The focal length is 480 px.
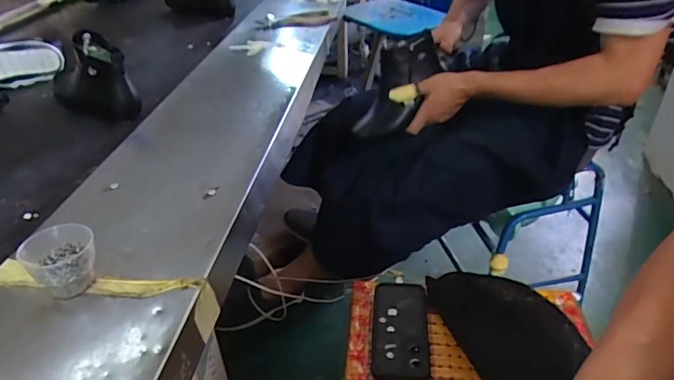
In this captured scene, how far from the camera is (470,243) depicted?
4.922ft

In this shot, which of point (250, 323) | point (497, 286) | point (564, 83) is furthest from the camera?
point (250, 323)

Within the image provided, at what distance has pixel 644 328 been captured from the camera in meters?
0.341

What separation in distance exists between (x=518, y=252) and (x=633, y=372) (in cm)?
128.0

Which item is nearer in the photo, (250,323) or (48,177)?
(48,177)

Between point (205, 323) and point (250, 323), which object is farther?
point (250, 323)

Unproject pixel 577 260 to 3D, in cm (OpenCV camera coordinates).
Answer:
(76.7, 22.4, 153.5)

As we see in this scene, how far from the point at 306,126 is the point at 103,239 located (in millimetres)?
1781

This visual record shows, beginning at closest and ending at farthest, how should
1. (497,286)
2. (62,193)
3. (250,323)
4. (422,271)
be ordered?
(62,193)
(497,286)
(250,323)
(422,271)

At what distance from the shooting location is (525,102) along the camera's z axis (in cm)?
92.0

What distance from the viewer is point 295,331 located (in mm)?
1272

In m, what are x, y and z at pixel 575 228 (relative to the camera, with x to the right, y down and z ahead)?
(0.836, 0.136, 1.688)

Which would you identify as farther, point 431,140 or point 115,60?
point 431,140

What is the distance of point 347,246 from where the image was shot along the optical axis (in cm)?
107.5

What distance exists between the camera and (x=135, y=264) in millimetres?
499

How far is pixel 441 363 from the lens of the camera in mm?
668

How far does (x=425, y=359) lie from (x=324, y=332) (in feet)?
2.087

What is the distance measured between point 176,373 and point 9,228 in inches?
14.33

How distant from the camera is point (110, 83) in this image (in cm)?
80.5

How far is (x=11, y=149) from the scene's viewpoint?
834 millimetres

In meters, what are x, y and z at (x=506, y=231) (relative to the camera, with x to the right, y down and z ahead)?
(0.401, 0.098, 1.135)

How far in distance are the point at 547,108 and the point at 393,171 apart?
325mm

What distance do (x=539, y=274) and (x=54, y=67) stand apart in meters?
1.417
